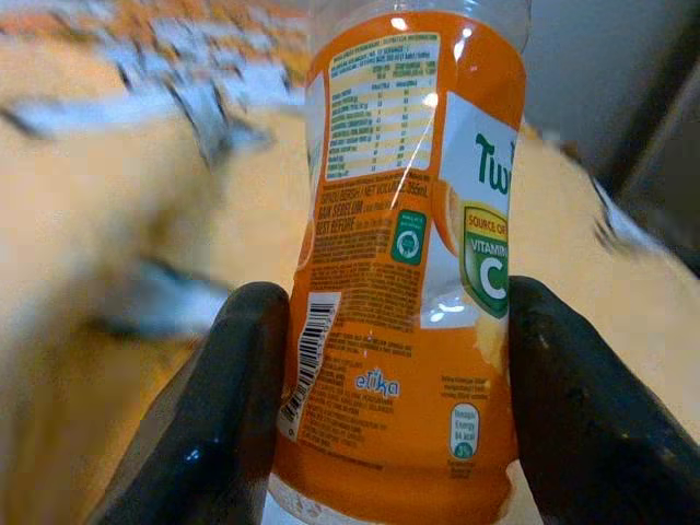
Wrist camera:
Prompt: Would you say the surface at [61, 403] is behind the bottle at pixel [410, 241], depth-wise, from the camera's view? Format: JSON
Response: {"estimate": true}

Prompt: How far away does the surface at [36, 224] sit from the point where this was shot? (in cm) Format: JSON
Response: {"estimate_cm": 18.5}

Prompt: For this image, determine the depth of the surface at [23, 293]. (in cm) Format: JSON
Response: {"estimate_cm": 16.3}

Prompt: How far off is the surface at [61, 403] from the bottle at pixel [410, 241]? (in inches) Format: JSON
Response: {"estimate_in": 6.9}

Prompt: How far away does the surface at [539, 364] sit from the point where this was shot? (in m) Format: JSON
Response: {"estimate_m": 0.073}

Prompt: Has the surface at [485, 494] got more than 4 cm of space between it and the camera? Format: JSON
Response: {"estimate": true}

